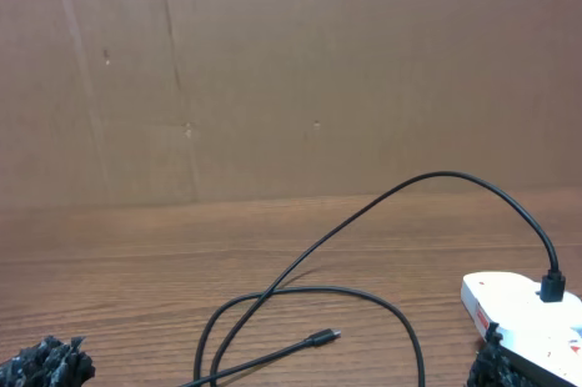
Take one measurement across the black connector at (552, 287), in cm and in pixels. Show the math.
Real span ≈ 2.2 cm
Opposite edges: (550, 301), (555, 271)
Apparent span = sqrt((555 - 550)^2 + (301 - 271)^2) = 30 px
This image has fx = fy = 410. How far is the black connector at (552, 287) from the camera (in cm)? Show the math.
Depth = focal length * real span / apparent span = 410 * 2.2 / 30 = 30.1 cm
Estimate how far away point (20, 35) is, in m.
0.566
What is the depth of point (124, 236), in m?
0.565
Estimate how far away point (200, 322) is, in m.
0.390
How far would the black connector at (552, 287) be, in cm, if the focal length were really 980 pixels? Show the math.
Depth = focal length * real span / apparent span = 980 * 2.2 / 30 = 71.9 cm
